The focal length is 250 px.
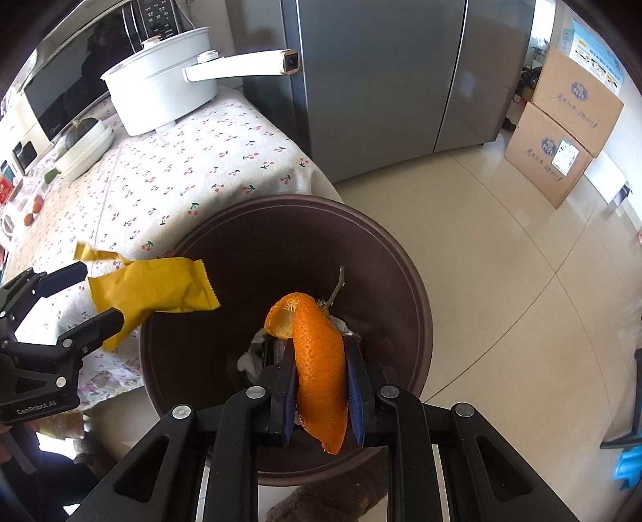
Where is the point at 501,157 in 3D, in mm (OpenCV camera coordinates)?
(722, -503, 709)

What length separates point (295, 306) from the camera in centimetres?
11.0

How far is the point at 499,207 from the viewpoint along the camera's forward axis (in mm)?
588

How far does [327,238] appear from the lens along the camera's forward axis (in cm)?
25.8

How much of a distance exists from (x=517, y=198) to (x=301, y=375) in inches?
35.82

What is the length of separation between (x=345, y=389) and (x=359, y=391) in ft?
0.057

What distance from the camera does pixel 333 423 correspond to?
0.289 ft

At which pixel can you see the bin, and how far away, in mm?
[409, 289], 194 mm

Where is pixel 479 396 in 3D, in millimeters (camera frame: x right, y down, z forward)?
(316, 229, 387)

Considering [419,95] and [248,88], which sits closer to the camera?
[419,95]

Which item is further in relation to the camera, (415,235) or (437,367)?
(415,235)

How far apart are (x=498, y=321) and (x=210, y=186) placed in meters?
0.586

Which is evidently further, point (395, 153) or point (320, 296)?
point (395, 153)

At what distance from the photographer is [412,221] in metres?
0.560

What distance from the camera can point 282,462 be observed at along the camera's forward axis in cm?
15.0

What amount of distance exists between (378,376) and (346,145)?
51.5cm

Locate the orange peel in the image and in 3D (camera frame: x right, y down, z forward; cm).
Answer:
(319, 361), at (-0.1, 3.0, 9.1)

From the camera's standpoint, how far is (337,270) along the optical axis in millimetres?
294

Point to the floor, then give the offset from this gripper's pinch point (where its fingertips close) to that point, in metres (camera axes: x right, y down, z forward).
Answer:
(522, 301), offset (0.492, 0.011, 0.334)

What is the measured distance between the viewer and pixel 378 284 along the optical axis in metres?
0.246
